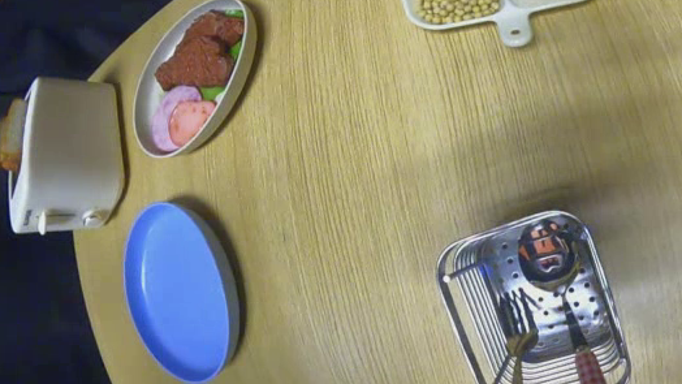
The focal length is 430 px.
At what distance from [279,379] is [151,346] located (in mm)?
191

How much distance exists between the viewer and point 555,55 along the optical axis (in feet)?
0.844

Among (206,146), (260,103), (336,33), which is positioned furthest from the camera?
(206,146)

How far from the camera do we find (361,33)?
34.6 centimetres

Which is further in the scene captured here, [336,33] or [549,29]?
[336,33]

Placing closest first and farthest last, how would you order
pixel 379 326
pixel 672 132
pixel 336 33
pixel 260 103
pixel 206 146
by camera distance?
pixel 672 132 < pixel 379 326 < pixel 336 33 < pixel 260 103 < pixel 206 146

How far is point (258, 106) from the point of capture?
400 mm

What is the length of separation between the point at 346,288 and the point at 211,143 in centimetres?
22.7

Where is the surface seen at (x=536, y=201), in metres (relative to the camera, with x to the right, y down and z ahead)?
(0.127, 0.005, 0.259)

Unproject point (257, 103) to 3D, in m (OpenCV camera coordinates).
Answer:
(-0.086, -0.097, 0.401)

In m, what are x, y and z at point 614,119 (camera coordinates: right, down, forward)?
(0.170, -0.063, 0.233)

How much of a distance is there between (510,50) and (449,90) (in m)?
0.055

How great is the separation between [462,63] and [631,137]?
13.5 cm

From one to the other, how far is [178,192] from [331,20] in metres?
0.254

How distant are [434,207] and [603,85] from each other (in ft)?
0.504

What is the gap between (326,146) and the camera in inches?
13.83

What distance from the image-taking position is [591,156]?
0.241 meters

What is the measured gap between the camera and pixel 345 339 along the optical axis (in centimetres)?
33.4

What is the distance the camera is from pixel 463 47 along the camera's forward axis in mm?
294

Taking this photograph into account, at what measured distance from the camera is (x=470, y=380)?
0.899 ft

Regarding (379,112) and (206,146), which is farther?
(206,146)

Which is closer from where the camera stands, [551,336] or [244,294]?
[551,336]

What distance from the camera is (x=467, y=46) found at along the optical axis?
0.958ft
